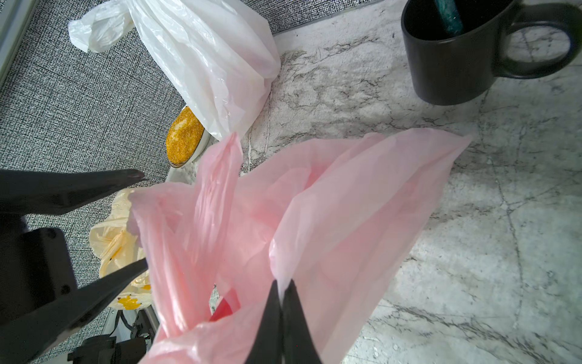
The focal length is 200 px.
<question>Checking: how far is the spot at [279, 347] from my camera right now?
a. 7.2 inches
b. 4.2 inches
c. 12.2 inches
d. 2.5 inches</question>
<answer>d</answer>
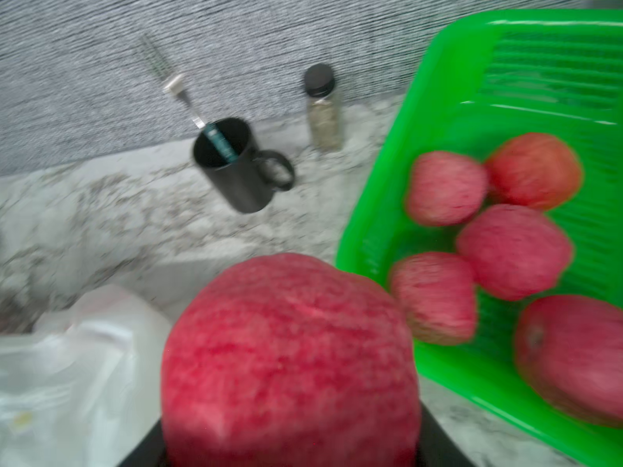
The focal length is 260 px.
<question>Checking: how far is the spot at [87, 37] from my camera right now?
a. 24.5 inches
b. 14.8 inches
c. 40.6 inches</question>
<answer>b</answer>
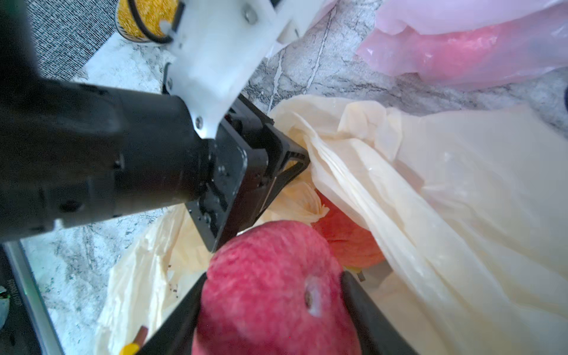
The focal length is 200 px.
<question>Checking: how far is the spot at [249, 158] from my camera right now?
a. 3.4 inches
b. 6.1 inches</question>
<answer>a</answer>
